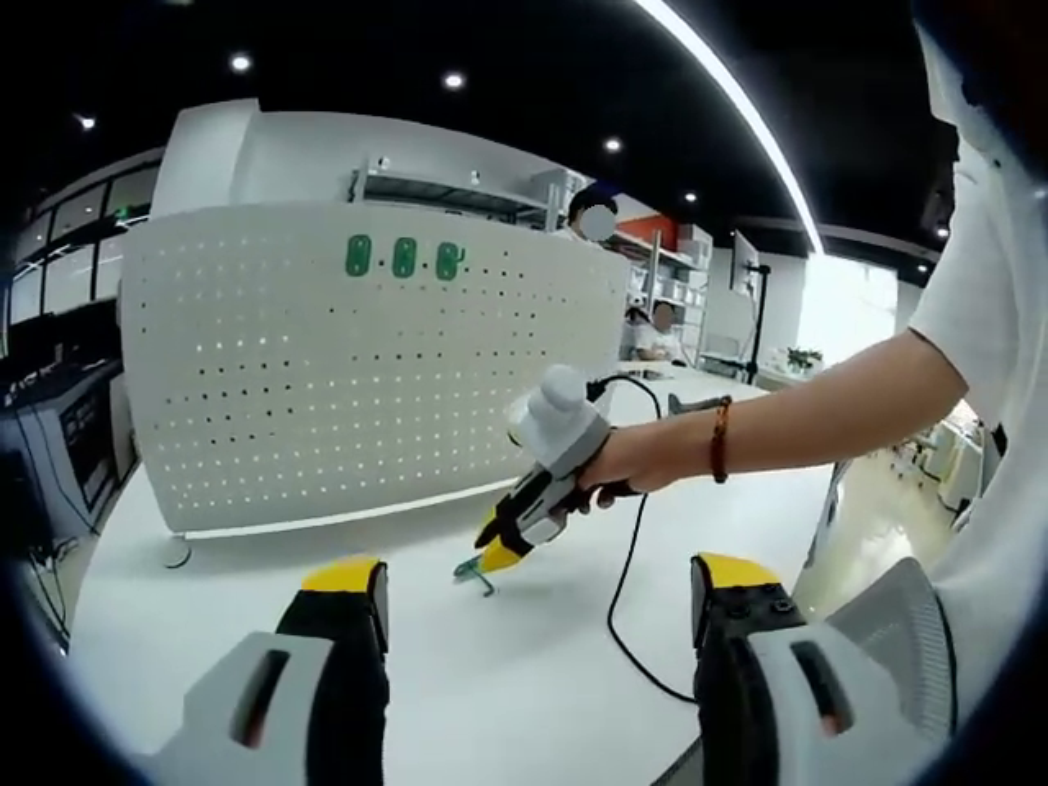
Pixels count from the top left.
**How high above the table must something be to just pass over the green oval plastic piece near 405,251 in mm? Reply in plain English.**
It reaches 330 mm.

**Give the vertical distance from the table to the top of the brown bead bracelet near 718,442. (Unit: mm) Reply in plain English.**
It reaches 214 mm.

